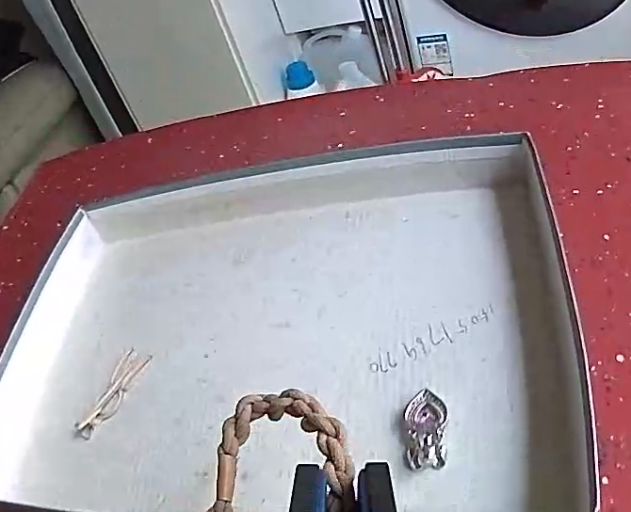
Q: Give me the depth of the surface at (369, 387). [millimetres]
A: 249 millimetres
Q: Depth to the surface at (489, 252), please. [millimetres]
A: 285 millimetres
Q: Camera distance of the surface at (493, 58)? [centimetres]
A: 118.2 centimetres
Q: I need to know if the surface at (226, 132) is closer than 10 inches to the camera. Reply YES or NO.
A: NO
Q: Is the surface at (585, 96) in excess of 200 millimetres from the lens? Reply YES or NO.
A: YES
